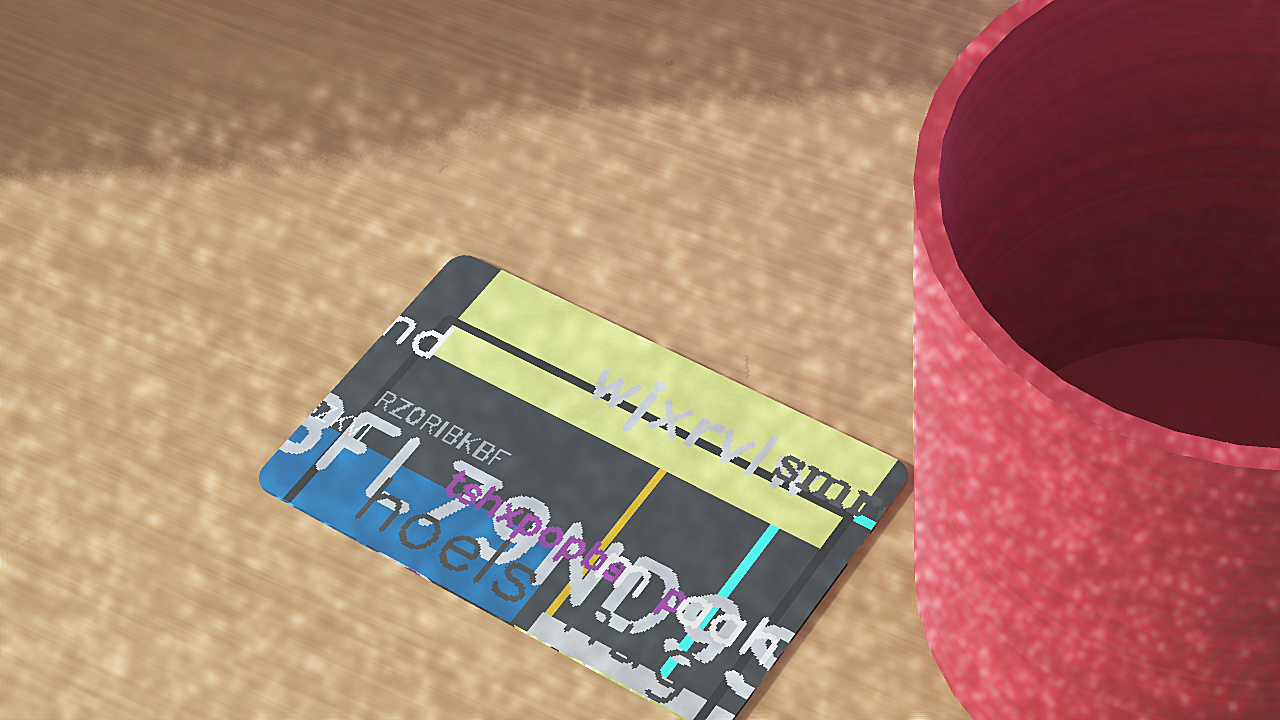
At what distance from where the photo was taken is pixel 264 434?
0.41 metres

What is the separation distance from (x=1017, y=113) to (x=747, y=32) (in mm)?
116

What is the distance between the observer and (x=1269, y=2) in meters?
0.34

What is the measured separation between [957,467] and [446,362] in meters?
0.11

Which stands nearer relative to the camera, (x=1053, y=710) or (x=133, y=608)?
(x=1053, y=710)

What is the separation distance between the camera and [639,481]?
397 mm

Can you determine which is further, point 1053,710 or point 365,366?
point 365,366

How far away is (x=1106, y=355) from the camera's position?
400 millimetres

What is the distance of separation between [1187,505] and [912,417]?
0.11 meters

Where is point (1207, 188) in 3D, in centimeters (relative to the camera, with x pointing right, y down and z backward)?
(8.1, -2.4, -37.5)

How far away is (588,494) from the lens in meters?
0.40

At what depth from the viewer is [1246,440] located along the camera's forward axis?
0.39m

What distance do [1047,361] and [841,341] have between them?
0.111ft

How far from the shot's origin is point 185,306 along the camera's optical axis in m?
0.43

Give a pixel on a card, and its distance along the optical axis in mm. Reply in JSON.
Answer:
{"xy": [588, 487], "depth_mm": 397}

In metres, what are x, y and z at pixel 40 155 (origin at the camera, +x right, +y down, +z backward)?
(-0.103, -0.035, -0.451)

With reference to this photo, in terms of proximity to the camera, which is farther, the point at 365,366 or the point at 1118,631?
the point at 365,366

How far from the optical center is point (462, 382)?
41.2 centimetres
